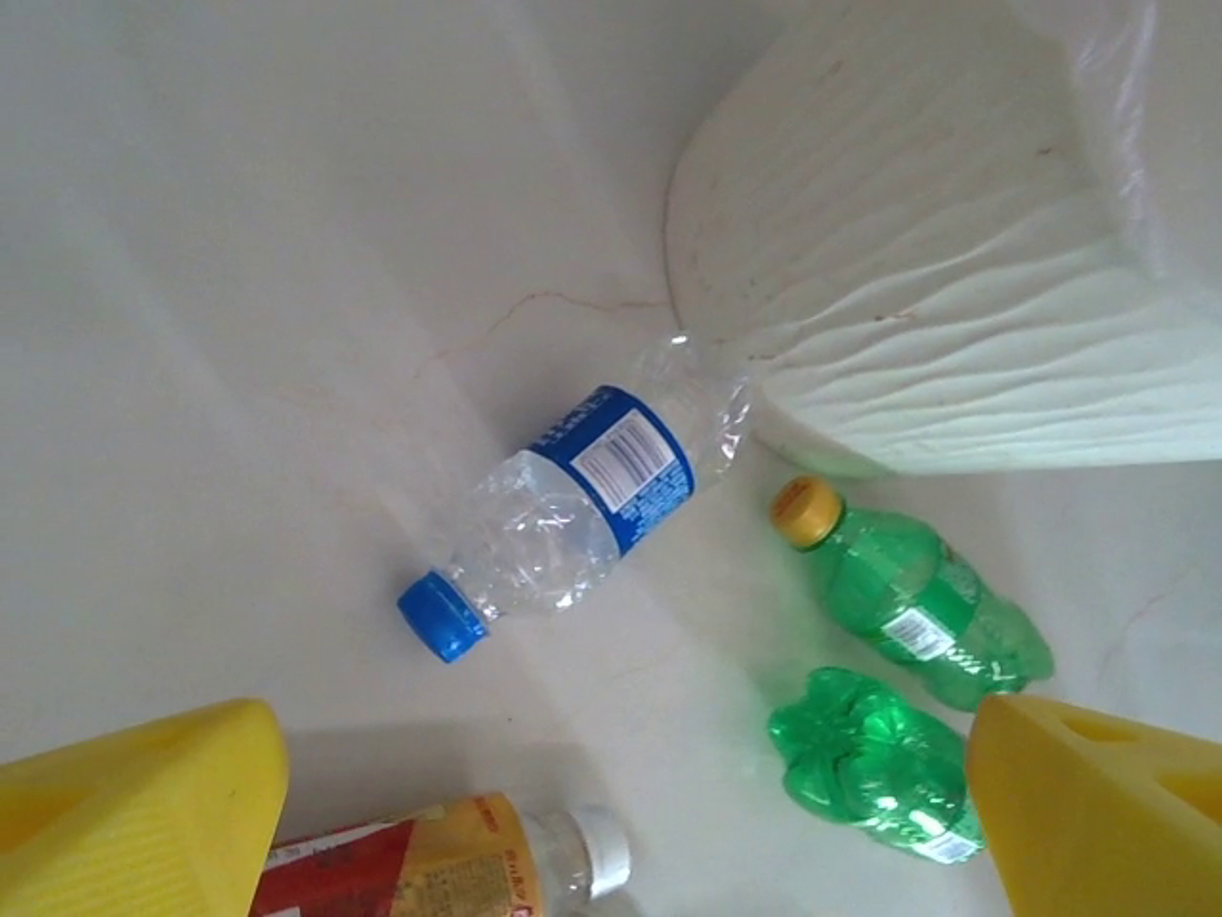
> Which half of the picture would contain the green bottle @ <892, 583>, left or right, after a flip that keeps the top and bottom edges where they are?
Left
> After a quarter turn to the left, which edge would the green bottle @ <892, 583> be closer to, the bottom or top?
Top
